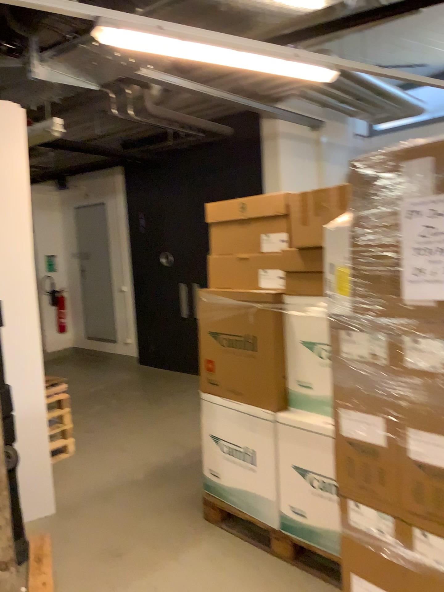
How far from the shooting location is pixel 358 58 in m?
3.27

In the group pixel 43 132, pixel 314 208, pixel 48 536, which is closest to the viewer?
pixel 314 208

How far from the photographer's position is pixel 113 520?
9.76ft

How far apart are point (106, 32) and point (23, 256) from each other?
4.48ft

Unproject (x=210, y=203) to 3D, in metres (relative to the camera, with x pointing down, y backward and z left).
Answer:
(-0.51, -2.90, 0.06)

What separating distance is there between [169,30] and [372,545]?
98.2 inches

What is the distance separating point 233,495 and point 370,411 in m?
1.43

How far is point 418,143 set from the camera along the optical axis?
145 centimetres

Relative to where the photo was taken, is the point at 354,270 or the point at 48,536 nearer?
the point at 354,270

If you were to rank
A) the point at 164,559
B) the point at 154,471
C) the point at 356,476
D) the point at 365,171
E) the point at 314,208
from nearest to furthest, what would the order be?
1. the point at 365,171
2. the point at 356,476
3. the point at 314,208
4. the point at 164,559
5. the point at 154,471

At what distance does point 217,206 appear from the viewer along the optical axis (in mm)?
2865

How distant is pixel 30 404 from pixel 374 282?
7.76 feet

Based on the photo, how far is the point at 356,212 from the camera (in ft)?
5.24

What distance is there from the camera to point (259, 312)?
101 inches

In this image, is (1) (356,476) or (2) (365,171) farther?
(1) (356,476)

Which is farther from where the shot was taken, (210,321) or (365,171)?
(210,321)

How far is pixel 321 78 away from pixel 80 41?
1464 millimetres

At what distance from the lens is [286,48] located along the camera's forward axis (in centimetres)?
298

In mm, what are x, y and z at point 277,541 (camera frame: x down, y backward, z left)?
(1305, -2551, -293)

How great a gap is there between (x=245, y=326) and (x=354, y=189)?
1208 millimetres

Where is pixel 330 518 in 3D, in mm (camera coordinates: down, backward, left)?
(1081, -2326, -519)

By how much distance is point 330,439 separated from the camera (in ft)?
7.15

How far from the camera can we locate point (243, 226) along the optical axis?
2752 mm
